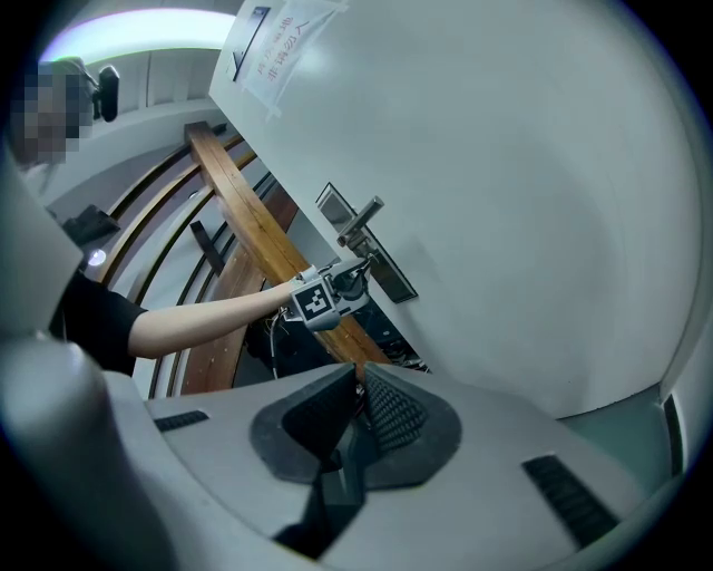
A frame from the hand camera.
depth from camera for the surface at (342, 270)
33.2 centimetres.
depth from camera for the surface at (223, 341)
55.9 centimetres.
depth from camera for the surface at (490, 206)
22.2 centimetres.
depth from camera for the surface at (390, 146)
25.1 centimetres.
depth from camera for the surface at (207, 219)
172.7 centimetres.
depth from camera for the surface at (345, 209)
36.3 centimetres.
